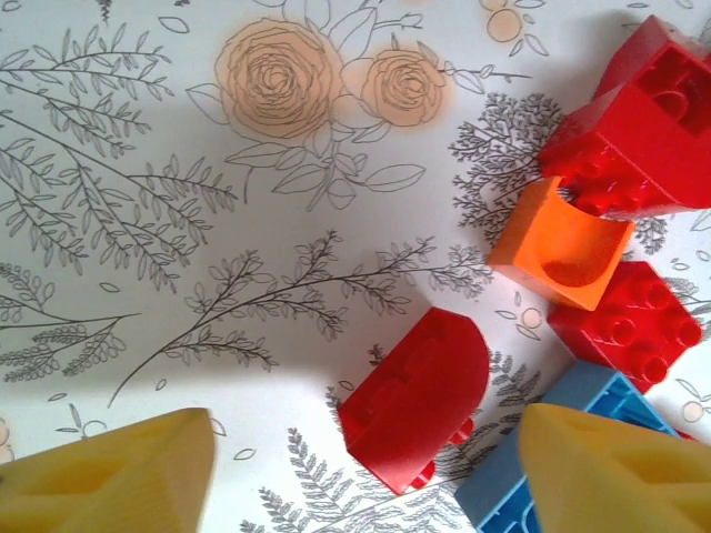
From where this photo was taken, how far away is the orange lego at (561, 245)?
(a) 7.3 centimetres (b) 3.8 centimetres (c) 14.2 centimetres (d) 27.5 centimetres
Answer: c
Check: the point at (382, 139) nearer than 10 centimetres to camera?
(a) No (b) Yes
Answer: a
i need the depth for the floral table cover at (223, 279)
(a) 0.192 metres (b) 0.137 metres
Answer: b
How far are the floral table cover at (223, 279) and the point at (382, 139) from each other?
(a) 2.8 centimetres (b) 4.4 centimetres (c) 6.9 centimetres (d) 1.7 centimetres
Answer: c
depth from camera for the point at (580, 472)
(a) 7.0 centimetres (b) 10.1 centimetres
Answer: a
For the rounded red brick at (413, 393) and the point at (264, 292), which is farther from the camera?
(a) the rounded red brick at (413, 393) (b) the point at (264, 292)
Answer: b
